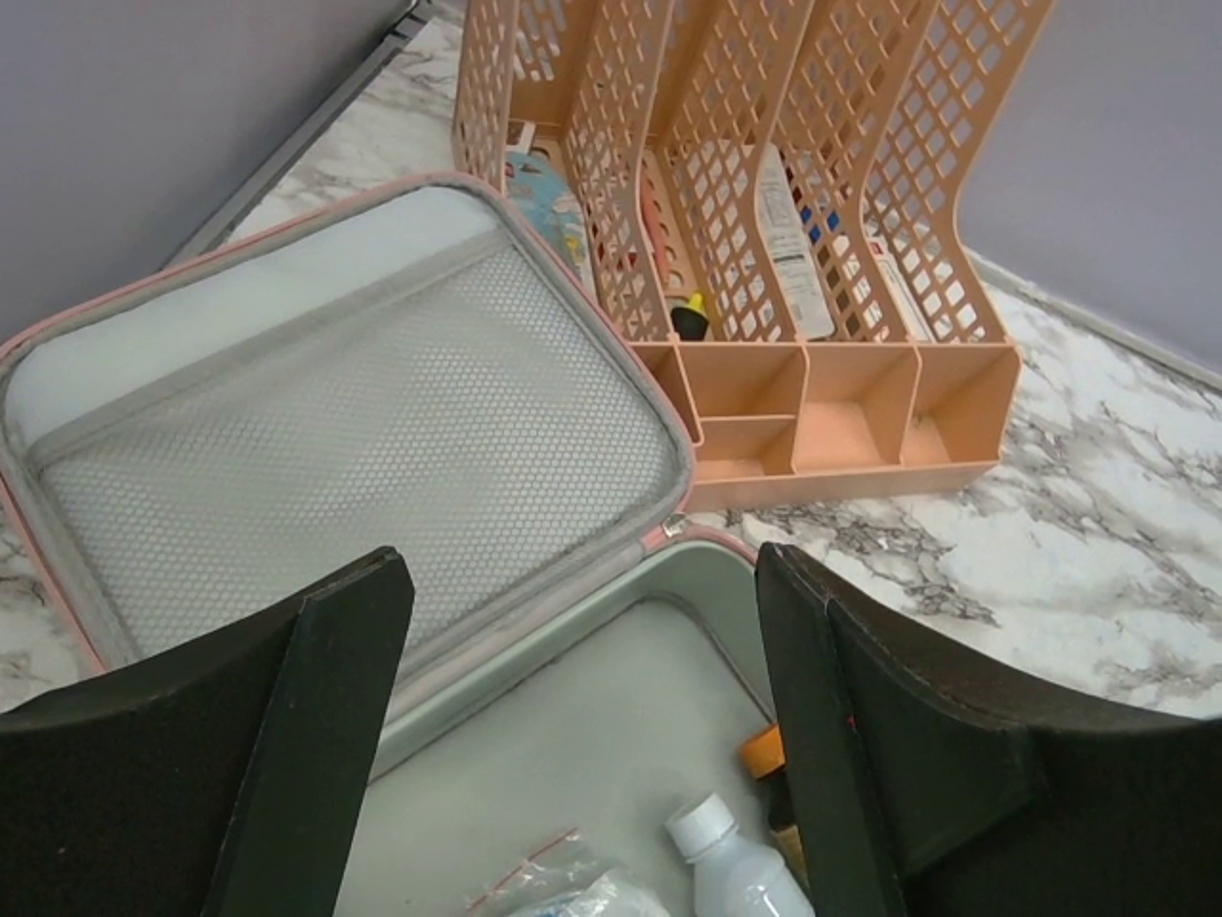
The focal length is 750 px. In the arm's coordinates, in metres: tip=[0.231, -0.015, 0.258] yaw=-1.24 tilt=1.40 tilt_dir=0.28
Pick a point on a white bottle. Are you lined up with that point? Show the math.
White bottle: pixel (745, 879)
Spot straight below the gripper: (463, 756)
Offset right in the picture ≈ 0.122 m
Offset up in the picture ≈ -0.052 m
Picture right, in the arm's axes = (cos(yaw), sin(yaw)) = (cos(-1.24), sin(-1.24)) = (0.325, -0.946)
Picture up, in the arm's axes = (-sin(yaw), cos(yaw)) = (0.946, 0.325)
Move = offset right * picture right + offset up * picture up = 0.122 * (0.325, -0.946) + (-0.052) * (0.946, 0.325) = (-0.010, -0.132) m
Target = tip + move = (0.231, -0.015) + (-0.010, -0.132) = (0.221, -0.147) m
Distance to move = sqrt((-0.010)^2 + (-0.132)^2) = 0.132 m
Lined up (within 0.02 m)? 0.132 >= 0.02, so no
